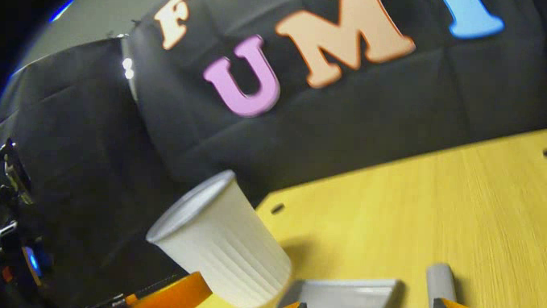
How much farther from the camera is pixel (267, 107) than pixel (346, 113)? 10 cm.
Check if pixel (304, 91) is closer to camera than pixel (379, 61). (yes/no) No.
the depth at pixel (425, 52)? 47 cm.
Please report the distance between the lens and pixel (390, 22). 48 cm.
Depth estimate for pixel (453, 101), please. 48 cm.
How far is pixel (390, 22) away from pixel (304, 91)? 28 cm.
